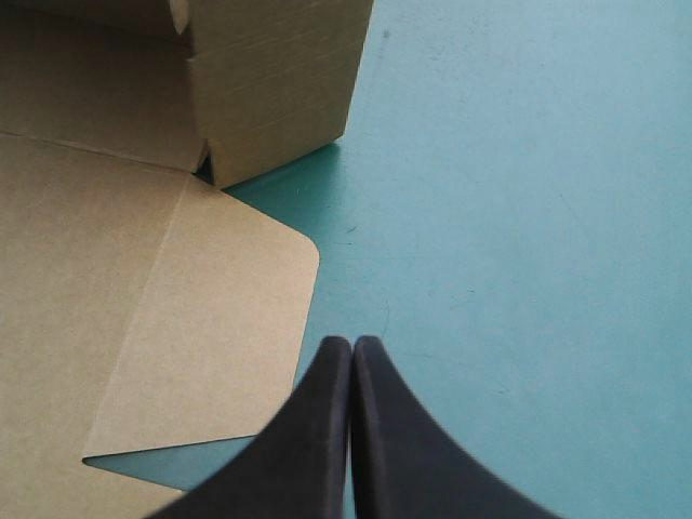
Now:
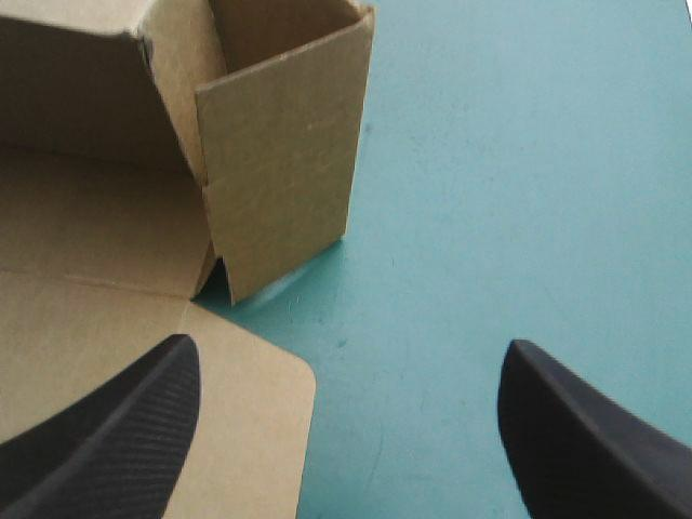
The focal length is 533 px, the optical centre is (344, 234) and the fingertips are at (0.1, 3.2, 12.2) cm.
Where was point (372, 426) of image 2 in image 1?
[378, 306]
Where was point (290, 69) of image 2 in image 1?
out of view
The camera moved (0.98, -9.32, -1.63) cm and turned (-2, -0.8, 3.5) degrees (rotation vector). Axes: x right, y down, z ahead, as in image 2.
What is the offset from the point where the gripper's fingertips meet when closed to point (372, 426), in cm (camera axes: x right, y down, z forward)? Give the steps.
In image 1: (378, 306)
Lens distortion: small
With the camera's turn undone = (378, 306) rotated by (2, 0.8, -3.5) degrees = (389, 285)
Disparity in y = 285 − 426 = -141 px
Pixels from centre = 285 − 234 = 51 px
Depth = (focal length × move down − pixels from centre × move ahead) / disparity = (533 × (-9.32) − 51 × (-1.63)) / (-141) = (-4967.56 − (-83.13)) / (-141) = -4884.43 / (-141) = 34.6 cm
Right of the camera = (x − centre x) × depth / focal length = (372 − 344) × 34.6 / 533 = 1.8 cm
Down from the camera = (y − centre y) × depth / focal length = (426 − 234) × 34.6 / 533 = 12.5 cm
Offset = (right, down, depth) − fingertips = (1.8, 12.5, 34.6) − (0.1, 3.2, 12.2) = (1.7, 9.3, 22.4) cm
If I closed now, would that point be between the fingertips? no
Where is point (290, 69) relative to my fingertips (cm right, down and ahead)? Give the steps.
In image 1: out of view, so can't triangulate
Estimated depth ≈ 23.5 cm
Right of the camera = (x − centre x) × depth / focal length = (290 − 344) × 23.5 / 533 = -2.4 cm
Down from the camera = (y − centre y) × depth / focal length = (69 − 234) × 23.5 / 533 = -7.3 cm
Offset = (right, down, depth) − fingertips = (-2.4, -7.3, 23.5) − (0.1, 3.2, 12.2) = (-2.5, -10.5, 11.3) cm
If I closed now, would that point be between the fingertips? no
